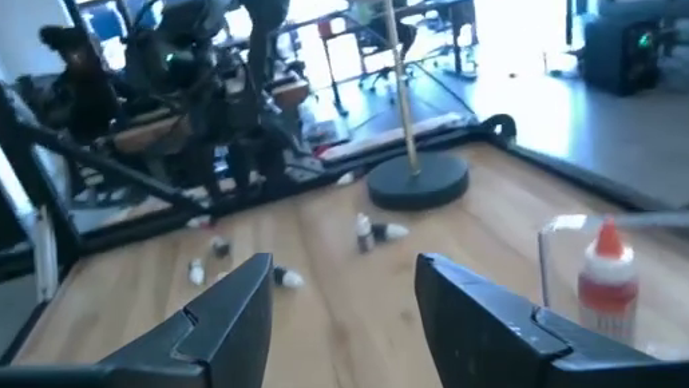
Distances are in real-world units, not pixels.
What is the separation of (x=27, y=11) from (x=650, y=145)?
413.0 cm

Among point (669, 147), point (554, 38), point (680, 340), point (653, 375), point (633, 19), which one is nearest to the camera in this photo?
point (653, 375)

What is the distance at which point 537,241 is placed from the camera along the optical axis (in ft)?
1.59

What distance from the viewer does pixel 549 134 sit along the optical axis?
2.95 meters

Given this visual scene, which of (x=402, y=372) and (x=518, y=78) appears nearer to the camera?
(x=402, y=372)

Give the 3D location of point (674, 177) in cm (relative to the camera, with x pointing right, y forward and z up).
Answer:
(156.8, 217.3, 7.8)

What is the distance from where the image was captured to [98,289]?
599 millimetres

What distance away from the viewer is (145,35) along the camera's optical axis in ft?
1.62

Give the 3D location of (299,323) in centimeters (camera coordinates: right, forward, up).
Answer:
(-4.8, 44.4, -13.3)

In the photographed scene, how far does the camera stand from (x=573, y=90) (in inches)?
143.97

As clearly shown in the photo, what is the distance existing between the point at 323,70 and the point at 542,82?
6.797 ft

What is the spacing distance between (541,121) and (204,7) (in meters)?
3.10

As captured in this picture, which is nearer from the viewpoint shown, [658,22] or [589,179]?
[589,179]

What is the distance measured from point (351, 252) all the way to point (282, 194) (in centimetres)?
24.7

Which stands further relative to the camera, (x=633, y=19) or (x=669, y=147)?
(x=633, y=19)

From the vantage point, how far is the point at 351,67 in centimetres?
457.6

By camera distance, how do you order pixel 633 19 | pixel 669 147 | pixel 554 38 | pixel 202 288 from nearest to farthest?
1. pixel 202 288
2. pixel 669 147
3. pixel 633 19
4. pixel 554 38

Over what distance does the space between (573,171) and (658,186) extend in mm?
1932

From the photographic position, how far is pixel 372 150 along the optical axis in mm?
823

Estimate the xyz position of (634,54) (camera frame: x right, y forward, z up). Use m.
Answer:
(2.019, 3.187, 0.974)

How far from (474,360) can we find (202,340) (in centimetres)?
4.7

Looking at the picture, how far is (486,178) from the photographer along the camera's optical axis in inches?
25.62

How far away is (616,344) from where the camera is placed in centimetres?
6.5
